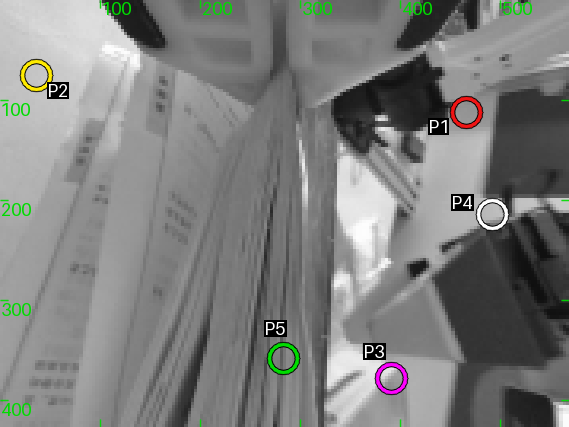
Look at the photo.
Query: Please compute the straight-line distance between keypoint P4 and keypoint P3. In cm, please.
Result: About 34.6 centimetres.
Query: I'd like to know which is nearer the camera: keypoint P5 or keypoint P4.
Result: Keypoint P5.
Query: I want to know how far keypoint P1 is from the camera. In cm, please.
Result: About 73.2 centimetres.
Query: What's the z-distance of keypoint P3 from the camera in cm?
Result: About 46.2 centimetres.
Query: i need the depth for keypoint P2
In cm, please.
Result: About 24.4 centimetres.
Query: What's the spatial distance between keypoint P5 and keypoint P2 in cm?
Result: About 28.3 centimetres.
